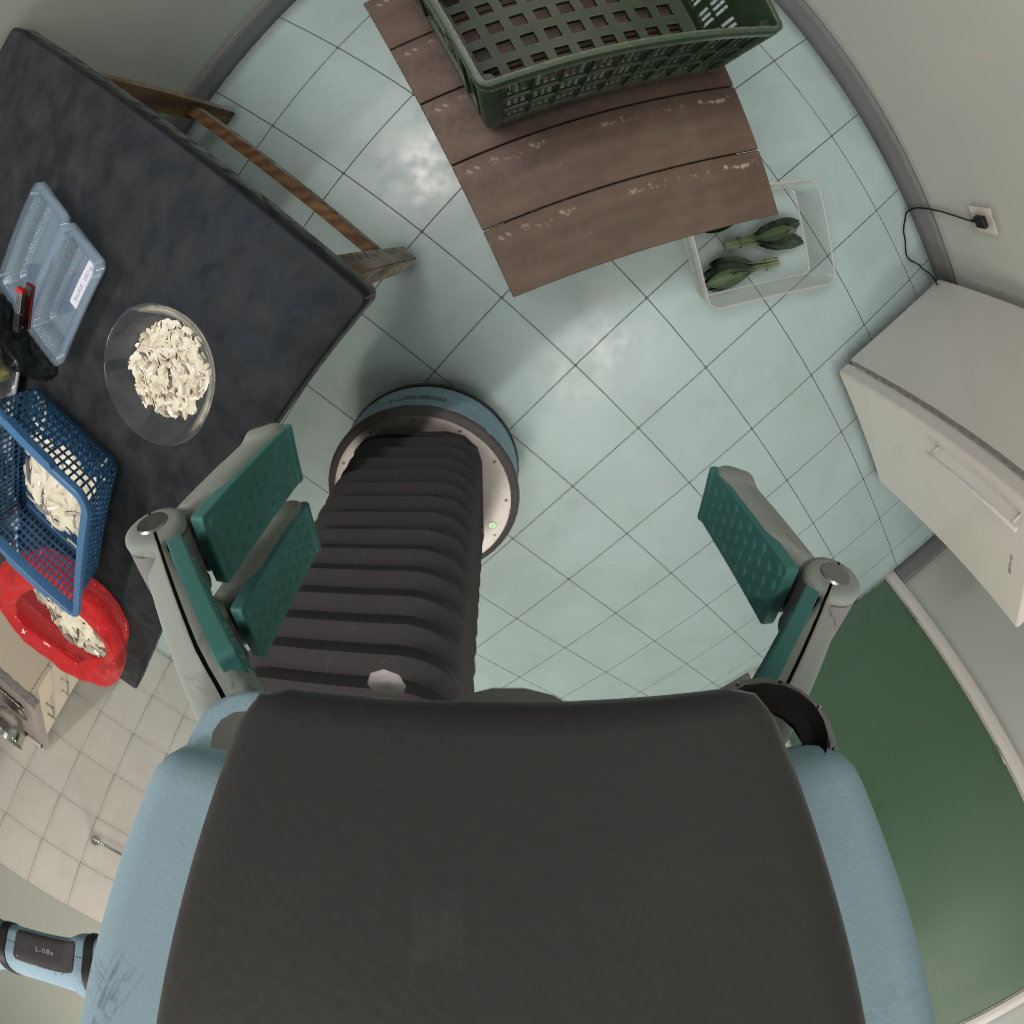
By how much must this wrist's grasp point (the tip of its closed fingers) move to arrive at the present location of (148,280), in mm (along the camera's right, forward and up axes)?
(-436, 254, 272)

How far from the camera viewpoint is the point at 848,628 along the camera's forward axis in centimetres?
174.3

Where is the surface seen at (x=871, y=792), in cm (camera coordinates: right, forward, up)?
(142.8, 120.3, -111.4)

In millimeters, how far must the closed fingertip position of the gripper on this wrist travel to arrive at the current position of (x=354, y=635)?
493

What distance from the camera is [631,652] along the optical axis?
1.886 m

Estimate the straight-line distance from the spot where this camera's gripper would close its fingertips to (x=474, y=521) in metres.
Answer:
0.777

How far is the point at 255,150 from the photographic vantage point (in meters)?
0.698

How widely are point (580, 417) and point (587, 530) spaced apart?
0.403m

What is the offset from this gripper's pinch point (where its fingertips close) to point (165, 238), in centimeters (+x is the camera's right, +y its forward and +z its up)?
(-39.9, 23.0, 31.0)

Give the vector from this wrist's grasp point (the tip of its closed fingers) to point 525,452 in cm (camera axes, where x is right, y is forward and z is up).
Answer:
(4.2, 122.9, 16.9)

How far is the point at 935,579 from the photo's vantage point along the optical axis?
1482 mm

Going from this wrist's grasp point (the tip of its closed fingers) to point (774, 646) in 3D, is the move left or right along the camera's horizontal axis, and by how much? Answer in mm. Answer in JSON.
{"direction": "right", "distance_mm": 51}

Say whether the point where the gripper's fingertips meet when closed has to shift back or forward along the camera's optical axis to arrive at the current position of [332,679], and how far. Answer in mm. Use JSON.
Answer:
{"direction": "forward", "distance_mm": 358}

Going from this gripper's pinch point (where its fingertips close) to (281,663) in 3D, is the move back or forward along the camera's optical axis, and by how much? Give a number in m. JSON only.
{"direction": "forward", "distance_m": 0.374}

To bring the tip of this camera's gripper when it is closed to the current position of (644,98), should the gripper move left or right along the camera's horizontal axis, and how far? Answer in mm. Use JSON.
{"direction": "right", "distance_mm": 226}

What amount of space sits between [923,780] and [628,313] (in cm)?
201.5

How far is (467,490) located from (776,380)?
1016mm

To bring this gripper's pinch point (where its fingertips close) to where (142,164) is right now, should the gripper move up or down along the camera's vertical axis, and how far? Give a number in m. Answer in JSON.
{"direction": "up", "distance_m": 0.398}

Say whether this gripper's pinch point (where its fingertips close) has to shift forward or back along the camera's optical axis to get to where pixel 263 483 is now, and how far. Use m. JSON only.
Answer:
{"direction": "back", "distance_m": 0.027}

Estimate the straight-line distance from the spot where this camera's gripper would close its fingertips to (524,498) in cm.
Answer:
131.9
